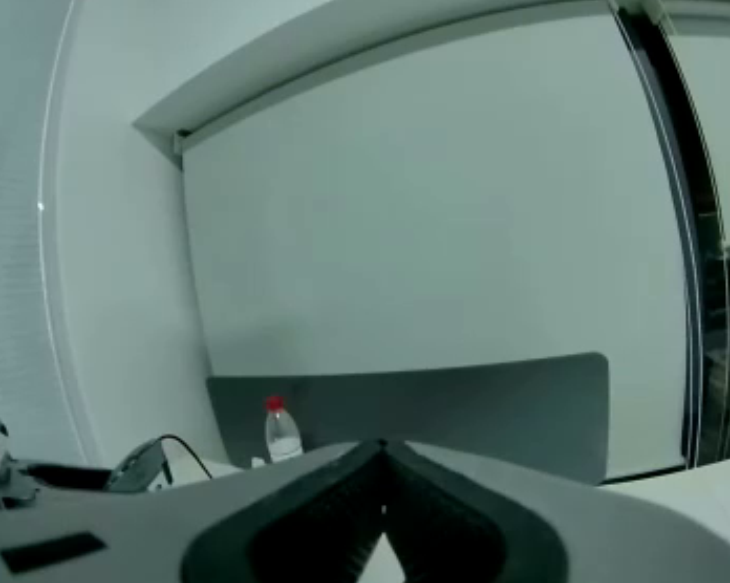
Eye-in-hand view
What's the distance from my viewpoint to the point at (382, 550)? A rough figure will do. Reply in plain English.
The camera is separated from the point at (382, 550) by 0.40 m.

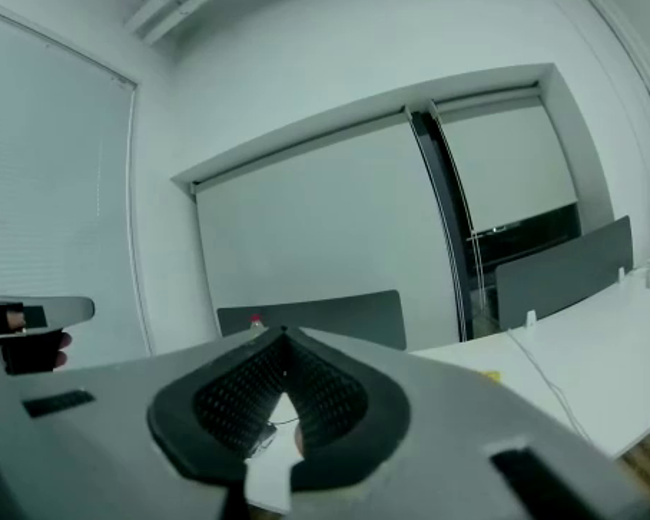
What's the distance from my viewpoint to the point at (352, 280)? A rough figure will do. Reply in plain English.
The camera is separated from the point at (352, 280) by 0.99 m.

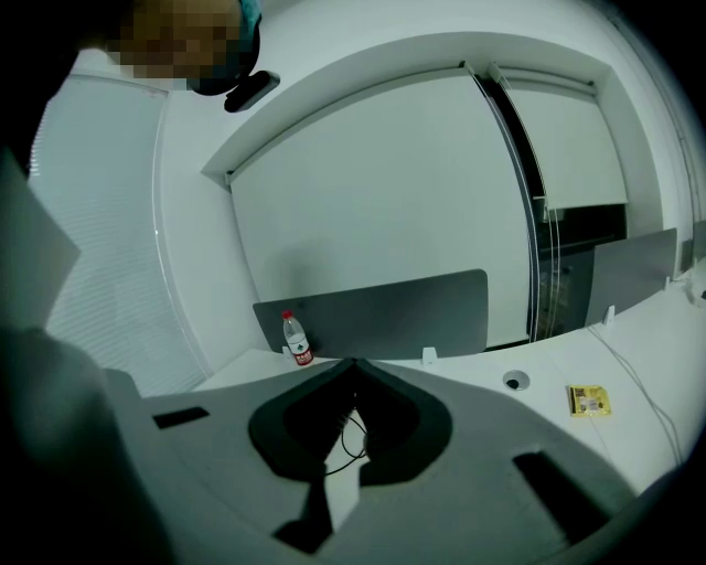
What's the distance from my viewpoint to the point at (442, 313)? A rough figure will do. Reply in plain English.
The camera is separated from the point at (442, 313) by 0.38 m.

